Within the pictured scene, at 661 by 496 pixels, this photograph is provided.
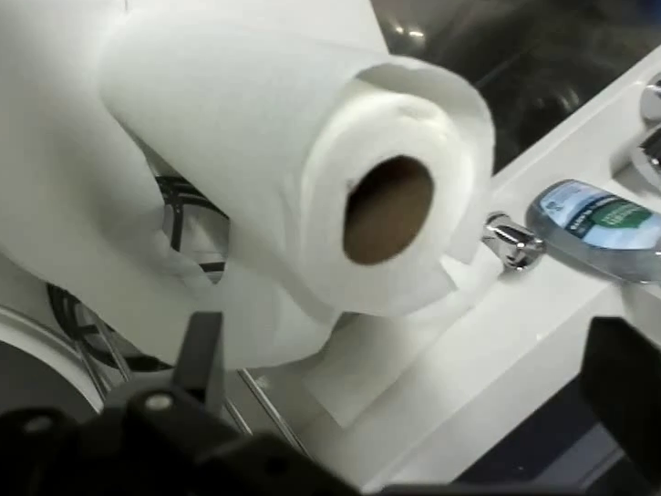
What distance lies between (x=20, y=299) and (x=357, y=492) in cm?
45.0

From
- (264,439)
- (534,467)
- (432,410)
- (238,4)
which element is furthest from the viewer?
(534,467)

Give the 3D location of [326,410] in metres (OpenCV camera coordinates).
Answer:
(-0.004, 0.162, 0.661)

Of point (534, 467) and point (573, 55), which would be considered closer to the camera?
point (534, 467)

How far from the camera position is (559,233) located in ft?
2.31

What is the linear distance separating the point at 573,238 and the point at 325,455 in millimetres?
329

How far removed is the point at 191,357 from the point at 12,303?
0.40 m

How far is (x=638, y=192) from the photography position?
761 millimetres

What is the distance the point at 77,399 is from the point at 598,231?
50.6 centimetres

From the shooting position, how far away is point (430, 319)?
0.69 m

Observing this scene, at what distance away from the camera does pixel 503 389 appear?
2.239 ft

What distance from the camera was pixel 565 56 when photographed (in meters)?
0.93

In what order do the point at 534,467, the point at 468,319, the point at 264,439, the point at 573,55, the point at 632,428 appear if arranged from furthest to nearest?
the point at 573,55
the point at 534,467
the point at 468,319
the point at 632,428
the point at 264,439

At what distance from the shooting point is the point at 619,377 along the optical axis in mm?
147

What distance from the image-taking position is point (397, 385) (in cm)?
69.2

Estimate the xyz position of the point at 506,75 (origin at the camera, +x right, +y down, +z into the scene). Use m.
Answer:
(0.225, -0.223, 0.893)

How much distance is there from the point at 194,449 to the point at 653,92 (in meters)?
0.78

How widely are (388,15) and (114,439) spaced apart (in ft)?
2.41

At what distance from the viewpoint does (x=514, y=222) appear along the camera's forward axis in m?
0.73

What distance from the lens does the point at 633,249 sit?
2.125 feet

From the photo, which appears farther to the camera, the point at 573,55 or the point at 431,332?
the point at 573,55

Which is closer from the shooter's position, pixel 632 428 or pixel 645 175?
pixel 632 428

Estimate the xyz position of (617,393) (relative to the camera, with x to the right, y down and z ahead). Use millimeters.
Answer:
(61, 31, 148)
